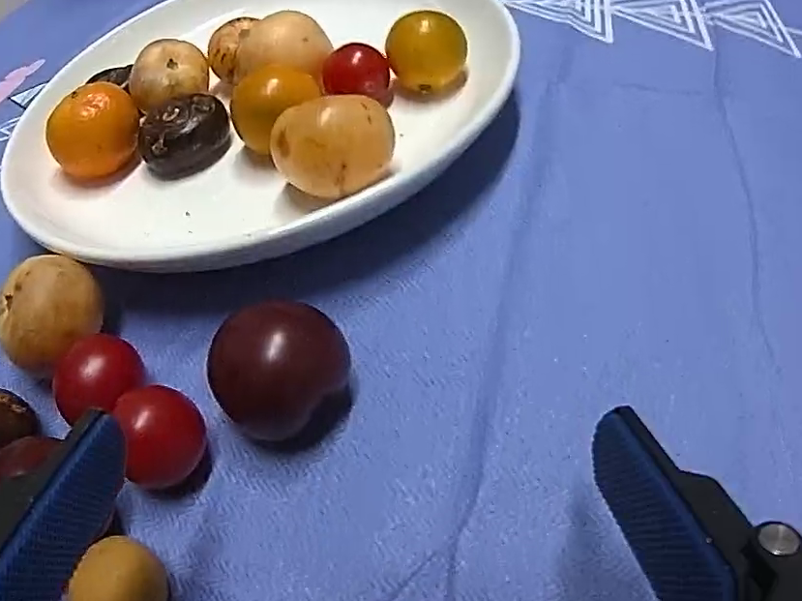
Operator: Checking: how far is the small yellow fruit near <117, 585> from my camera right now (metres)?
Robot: 0.123 metres.
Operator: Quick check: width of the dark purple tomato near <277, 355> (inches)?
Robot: 1.5 inches.
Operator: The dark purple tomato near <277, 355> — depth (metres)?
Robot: 0.153 metres.
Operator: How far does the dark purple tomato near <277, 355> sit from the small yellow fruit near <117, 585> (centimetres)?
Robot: 7.5 centimetres.
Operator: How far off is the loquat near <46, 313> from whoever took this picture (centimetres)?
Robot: 17.7 centimetres.
